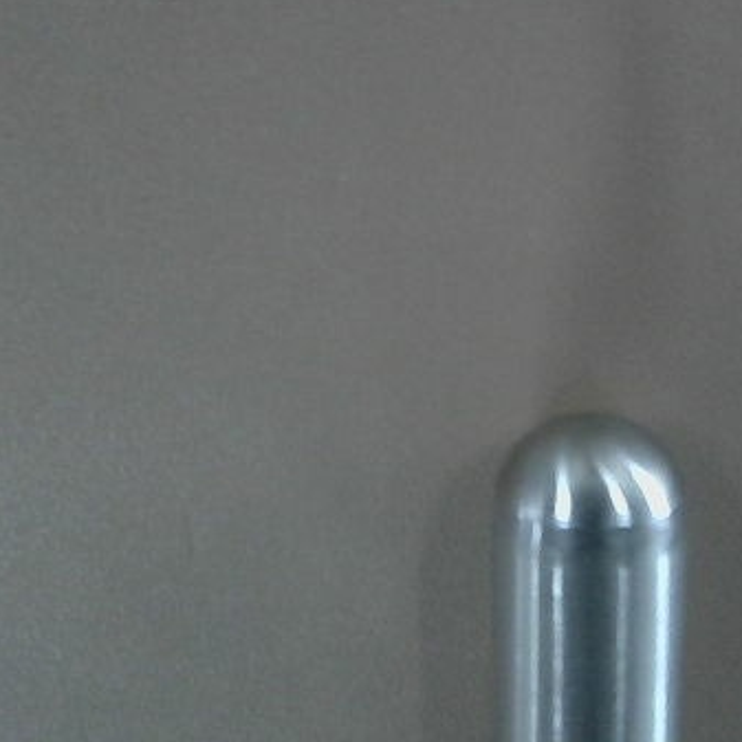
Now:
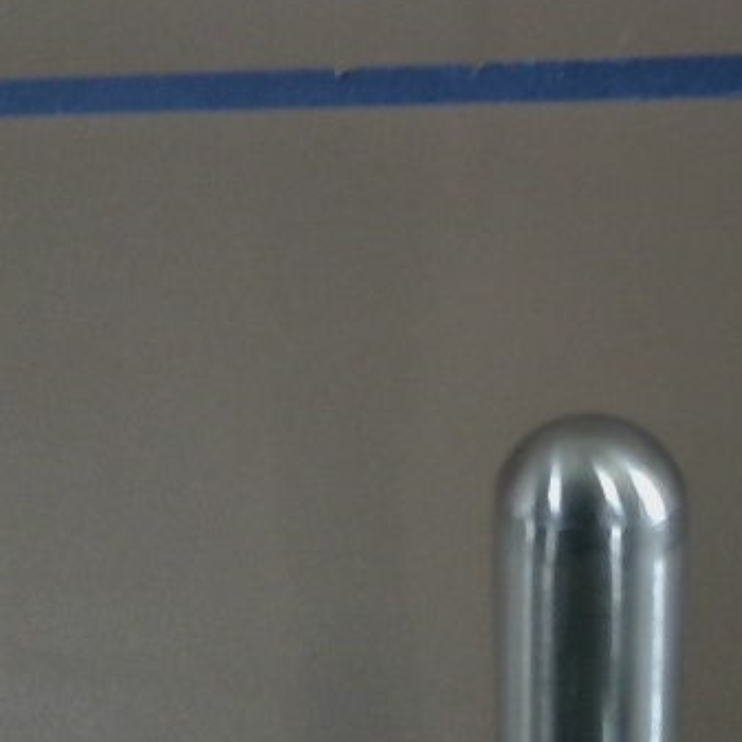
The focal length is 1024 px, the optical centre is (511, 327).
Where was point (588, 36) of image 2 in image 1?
out of view
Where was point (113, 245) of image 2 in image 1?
out of view
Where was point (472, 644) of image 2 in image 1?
out of view
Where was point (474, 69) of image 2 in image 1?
out of view
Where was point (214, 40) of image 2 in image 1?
out of view
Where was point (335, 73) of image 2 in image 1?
out of view
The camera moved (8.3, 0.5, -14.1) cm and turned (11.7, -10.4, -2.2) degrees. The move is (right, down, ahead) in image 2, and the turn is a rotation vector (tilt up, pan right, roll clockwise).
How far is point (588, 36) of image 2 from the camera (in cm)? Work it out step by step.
Match in image 1: out of view, so can't triangulate
Estimated depth ≈ 24.6 cm
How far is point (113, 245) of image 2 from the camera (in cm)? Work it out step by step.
Match in image 1: out of view, so can't triangulate
Estimated depth ≈ 27.3 cm
